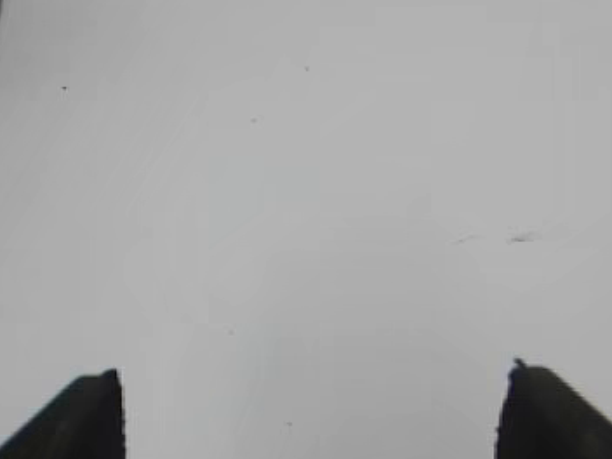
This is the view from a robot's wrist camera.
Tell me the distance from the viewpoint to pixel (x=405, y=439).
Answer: About 35.6 cm from the camera.
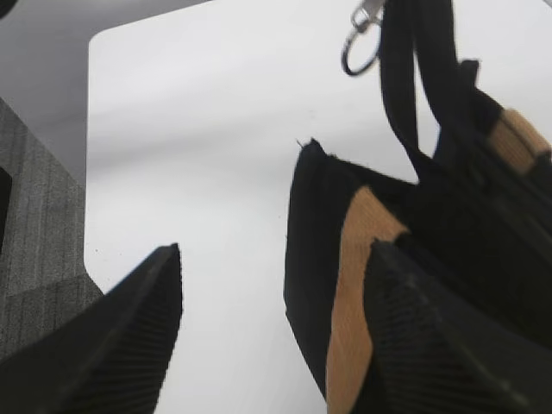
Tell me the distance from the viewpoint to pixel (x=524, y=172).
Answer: About 19.0 cm from the camera.
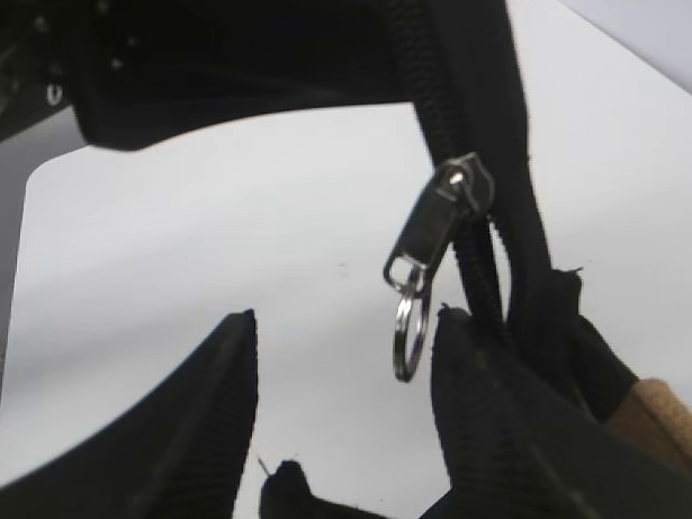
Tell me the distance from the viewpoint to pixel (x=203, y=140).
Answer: About 56.9 cm from the camera.
